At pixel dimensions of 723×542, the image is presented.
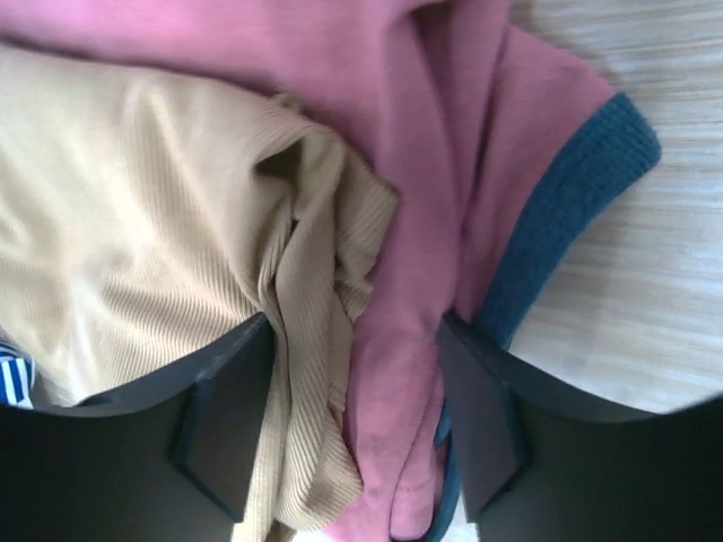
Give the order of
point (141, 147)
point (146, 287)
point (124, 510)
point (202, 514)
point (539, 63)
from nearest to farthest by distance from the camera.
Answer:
point (124, 510), point (202, 514), point (539, 63), point (141, 147), point (146, 287)

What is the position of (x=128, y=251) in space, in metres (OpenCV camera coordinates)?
(-0.083, -0.007, 0.155)

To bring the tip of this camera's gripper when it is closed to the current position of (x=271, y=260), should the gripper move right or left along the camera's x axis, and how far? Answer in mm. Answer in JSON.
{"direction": "left", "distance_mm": 22}

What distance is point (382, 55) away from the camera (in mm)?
106

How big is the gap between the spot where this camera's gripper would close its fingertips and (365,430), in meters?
0.037

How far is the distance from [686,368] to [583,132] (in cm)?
7.2

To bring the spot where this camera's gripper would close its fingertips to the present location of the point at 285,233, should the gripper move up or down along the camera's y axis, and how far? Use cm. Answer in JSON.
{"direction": "up", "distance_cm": 2.8}

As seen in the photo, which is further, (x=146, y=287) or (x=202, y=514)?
(x=146, y=287)

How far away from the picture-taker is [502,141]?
109 mm

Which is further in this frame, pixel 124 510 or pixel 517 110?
pixel 517 110

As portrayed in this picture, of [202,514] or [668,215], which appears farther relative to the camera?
[668,215]

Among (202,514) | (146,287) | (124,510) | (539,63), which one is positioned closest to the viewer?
(124,510)

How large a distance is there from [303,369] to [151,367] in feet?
0.229

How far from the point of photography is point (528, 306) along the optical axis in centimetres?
12.2

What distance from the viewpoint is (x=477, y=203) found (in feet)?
0.383

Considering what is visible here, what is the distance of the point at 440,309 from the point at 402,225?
0.027 metres

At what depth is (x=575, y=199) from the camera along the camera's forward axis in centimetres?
10.5

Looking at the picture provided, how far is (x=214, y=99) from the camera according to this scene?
0.387 feet

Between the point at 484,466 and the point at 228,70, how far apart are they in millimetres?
119

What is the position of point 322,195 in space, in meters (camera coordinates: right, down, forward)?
(-0.011, -0.020, 0.117)

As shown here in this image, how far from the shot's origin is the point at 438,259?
0.402 feet

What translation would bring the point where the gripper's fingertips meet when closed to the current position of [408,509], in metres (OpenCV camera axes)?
(0.019, 0.068, 0.009)

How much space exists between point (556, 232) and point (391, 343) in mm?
58

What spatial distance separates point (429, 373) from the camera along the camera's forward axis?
0.138 metres

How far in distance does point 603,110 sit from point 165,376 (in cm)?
10.8

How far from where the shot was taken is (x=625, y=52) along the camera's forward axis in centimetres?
10.2

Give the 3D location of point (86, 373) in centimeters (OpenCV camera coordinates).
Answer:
(-11.8, 4.4, 18.7)
